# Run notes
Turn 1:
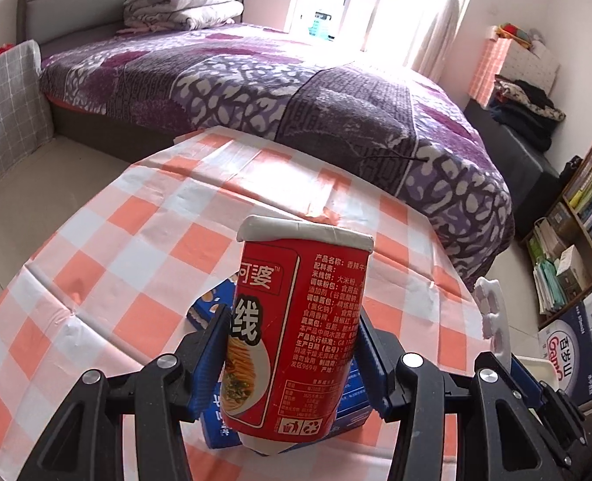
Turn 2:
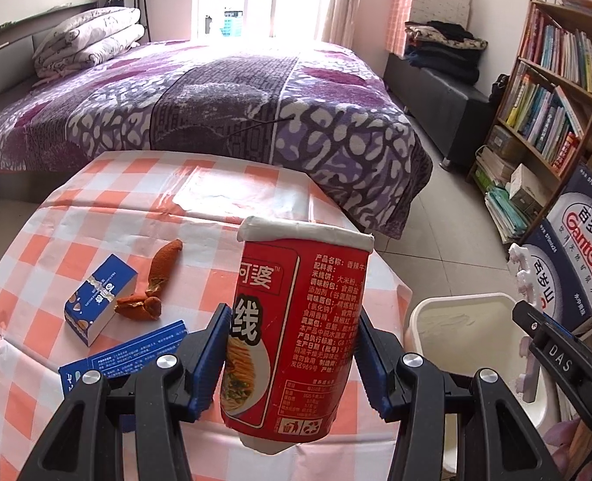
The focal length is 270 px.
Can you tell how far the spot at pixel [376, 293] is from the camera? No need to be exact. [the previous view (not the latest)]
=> 0.31 m
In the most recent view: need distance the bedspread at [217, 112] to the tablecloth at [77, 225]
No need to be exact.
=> 0.32 m
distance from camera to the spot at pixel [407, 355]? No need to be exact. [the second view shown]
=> 0.08 m
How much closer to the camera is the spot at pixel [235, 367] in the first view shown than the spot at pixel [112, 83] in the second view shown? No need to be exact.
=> 0.46 m
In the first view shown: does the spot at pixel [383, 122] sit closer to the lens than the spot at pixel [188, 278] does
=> nope
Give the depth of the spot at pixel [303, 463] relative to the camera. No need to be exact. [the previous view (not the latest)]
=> 0.18 m
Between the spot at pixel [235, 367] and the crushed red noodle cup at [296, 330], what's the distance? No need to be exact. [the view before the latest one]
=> 0.03 m
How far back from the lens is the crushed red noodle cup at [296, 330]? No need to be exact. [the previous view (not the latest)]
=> 0.09 m
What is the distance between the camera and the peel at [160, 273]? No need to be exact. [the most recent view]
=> 0.27 m
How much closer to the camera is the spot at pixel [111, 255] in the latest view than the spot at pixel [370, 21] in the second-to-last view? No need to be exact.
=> 1.44 m
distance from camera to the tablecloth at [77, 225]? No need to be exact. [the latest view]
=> 0.31 m
